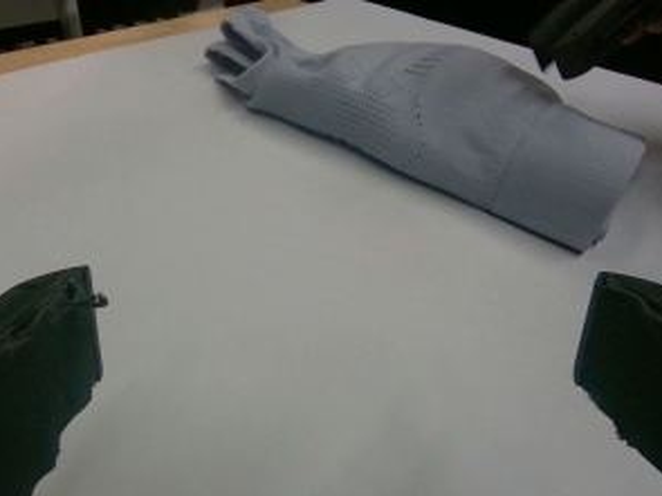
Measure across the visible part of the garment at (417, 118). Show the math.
Real span: about 9.1 cm
Opposite edges: (395, 171), (450, 45)
Span in pixels = sqrt((450 - 395)^2 + (171 - 45)^2) = 137 px
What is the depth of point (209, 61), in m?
0.410
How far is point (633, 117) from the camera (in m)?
0.421
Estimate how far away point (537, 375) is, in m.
0.199
